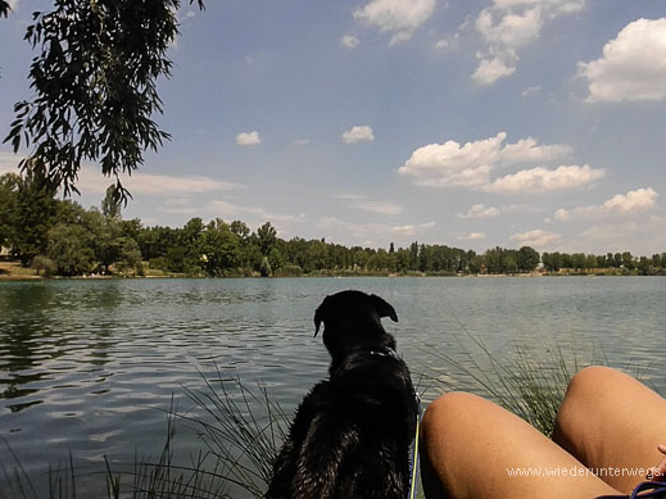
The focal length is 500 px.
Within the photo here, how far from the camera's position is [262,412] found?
925 centimetres

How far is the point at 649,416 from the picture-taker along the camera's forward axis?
2197 mm

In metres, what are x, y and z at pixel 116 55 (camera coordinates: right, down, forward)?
(-2.27, -2.03, 5.25)

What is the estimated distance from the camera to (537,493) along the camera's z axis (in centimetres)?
178

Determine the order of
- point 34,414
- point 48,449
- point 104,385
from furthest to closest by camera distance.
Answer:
1. point 104,385
2. point 34,414
3. point 48,449

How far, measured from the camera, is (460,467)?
2.12 metres

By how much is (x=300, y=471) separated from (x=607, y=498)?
4.61 feet

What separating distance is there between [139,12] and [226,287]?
7007cm

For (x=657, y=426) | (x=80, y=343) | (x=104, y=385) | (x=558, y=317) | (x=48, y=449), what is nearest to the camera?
(x=657, y=426)

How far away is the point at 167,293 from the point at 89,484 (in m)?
52.1

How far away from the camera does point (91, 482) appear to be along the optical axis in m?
6.21

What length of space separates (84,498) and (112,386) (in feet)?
18.9

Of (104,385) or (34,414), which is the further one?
(104,385)

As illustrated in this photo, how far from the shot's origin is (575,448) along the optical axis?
245cm

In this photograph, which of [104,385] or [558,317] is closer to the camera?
[104,385]

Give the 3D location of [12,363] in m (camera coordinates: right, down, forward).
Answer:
(-8.83, 3.15, 13.80)

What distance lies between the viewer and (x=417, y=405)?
10.6 feet

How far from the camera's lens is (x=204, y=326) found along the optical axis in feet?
77.3

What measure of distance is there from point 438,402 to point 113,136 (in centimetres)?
444

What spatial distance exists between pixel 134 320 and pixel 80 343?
8.50 metres

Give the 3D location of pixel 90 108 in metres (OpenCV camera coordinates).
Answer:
(-2.44, -1.42, 5.06)

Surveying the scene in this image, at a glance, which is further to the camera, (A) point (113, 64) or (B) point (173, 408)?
(B) point (173, 408)

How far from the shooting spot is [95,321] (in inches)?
992
